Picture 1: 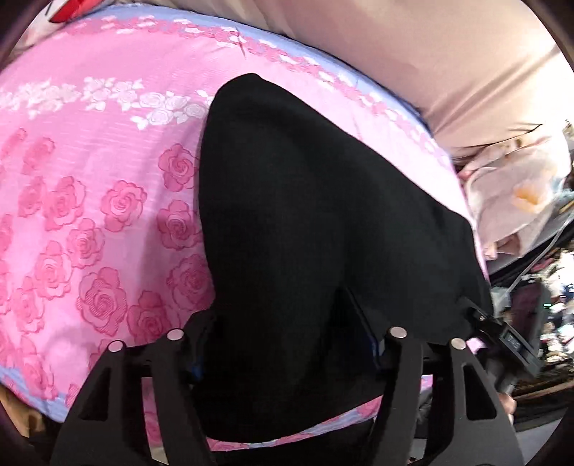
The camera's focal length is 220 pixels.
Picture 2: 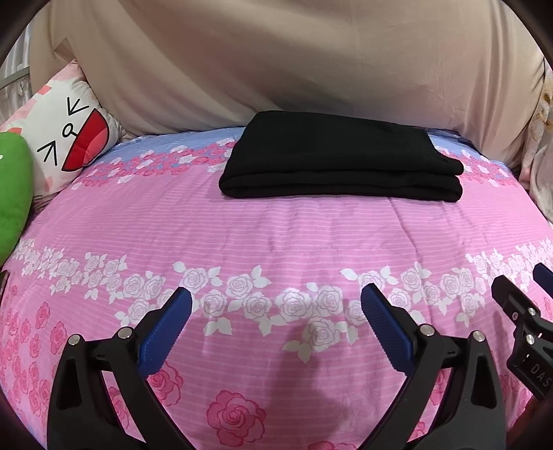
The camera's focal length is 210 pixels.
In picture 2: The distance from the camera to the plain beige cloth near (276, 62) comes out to 28.8 cm.
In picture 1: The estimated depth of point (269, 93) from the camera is 15.7 cm.
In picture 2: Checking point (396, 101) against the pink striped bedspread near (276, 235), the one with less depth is the pink striped bedspread near (276, 235).
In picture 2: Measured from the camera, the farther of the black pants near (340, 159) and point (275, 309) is the black pants near (340, 159).
